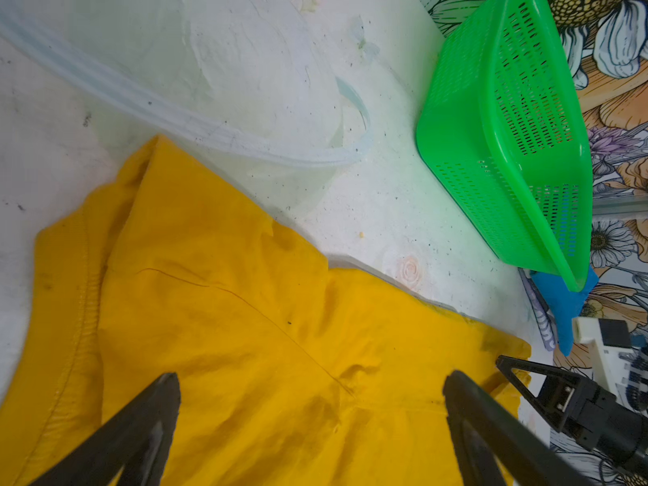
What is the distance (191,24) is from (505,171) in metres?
0.277

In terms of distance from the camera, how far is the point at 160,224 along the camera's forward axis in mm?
146

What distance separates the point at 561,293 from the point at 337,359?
51.0 centimetres

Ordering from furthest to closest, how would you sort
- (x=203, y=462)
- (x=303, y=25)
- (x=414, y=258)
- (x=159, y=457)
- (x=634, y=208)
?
1. (x=634, y=208)
2. (x=414, y=258)
3. (x=303, y=25)
4. (x=203, y=462)
5. (x=159, y=457)

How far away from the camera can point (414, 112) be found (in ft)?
1.088

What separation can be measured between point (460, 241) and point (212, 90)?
0.354m

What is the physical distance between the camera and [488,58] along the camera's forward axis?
0.238 metres

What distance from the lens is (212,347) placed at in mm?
177

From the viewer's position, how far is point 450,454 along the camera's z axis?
344 mm

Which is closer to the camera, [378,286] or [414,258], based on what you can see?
[378,286]

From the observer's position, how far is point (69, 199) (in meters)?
0.138

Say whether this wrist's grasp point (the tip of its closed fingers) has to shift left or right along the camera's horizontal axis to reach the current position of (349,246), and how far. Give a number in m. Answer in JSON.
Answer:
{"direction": "right", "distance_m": 0.028}

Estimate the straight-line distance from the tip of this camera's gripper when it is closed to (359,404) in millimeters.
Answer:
183

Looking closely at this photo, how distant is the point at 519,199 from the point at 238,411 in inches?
12.05

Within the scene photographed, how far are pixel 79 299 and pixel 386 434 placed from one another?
0.922 ft

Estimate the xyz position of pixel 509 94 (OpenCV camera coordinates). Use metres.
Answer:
(0.292, -0.219, 0.435)

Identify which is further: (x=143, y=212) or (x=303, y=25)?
(x=303, y=25)

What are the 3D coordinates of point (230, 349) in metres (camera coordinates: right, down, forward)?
(-0.063, 0.067, 0.184)

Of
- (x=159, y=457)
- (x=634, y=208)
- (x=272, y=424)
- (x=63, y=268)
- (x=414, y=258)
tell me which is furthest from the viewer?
(x=634, y=208)

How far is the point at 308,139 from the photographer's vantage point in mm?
233

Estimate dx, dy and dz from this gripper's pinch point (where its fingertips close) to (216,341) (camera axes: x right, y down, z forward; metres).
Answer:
(-0.066, 0.012, 0.082)

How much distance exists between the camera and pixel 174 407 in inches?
3.64

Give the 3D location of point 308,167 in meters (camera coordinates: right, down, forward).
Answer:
(-0.014, -0.061, 0.233)

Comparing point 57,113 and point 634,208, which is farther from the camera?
point 634,208

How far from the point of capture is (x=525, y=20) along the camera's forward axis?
1.166 feet

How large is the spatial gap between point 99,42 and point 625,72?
63.9cm

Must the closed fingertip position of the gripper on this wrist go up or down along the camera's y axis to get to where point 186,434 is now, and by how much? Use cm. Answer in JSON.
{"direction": "down", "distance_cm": 6.2}
